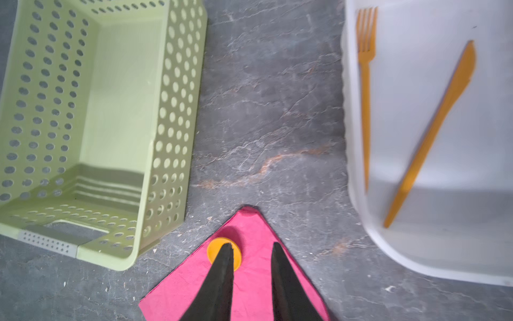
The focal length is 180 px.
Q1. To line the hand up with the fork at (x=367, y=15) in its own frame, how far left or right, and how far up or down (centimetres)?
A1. Go 12.5 centimetres right and 12.5 centimetres up.

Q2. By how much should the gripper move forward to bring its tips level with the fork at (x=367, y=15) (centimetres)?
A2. 16.7 centimetres.

